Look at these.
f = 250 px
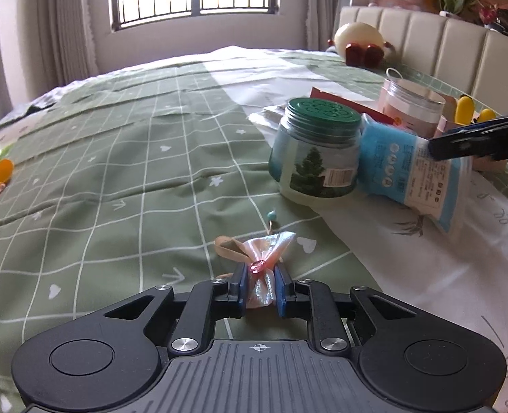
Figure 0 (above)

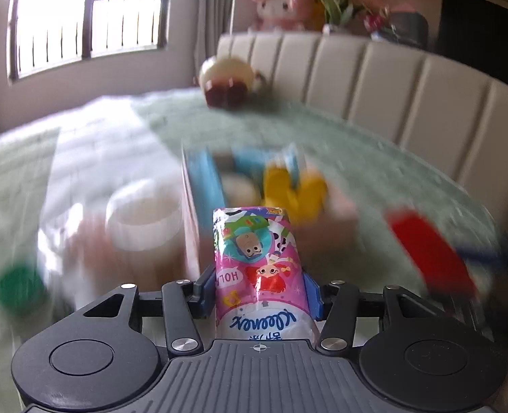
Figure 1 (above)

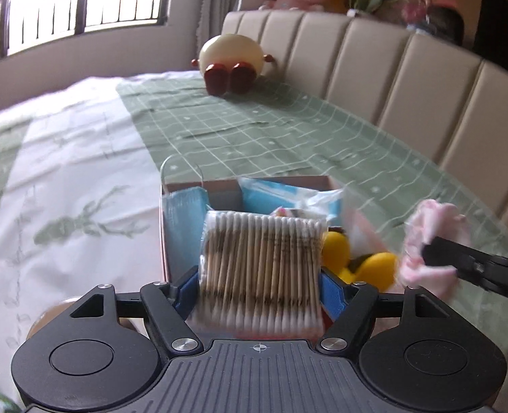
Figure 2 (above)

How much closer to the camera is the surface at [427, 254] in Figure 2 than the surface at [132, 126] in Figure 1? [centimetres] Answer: 57.8 cm.
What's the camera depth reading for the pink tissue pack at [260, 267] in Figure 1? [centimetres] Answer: 12.7 cm.
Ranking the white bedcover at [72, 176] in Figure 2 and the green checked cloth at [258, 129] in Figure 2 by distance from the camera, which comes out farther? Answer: The green checked cloth.
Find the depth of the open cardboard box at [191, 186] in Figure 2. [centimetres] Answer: 23.7 cm.
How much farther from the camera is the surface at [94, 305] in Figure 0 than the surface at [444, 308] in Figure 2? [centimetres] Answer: 6.7 cm.
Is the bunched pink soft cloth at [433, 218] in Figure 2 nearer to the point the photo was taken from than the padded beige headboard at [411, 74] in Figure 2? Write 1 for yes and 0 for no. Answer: 1
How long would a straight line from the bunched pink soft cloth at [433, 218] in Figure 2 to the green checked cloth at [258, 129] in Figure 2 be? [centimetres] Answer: 46.1 cm.
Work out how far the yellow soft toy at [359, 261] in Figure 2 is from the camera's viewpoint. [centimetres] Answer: 18.0 cm.
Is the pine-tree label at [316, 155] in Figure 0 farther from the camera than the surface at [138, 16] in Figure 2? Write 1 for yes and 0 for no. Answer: 0
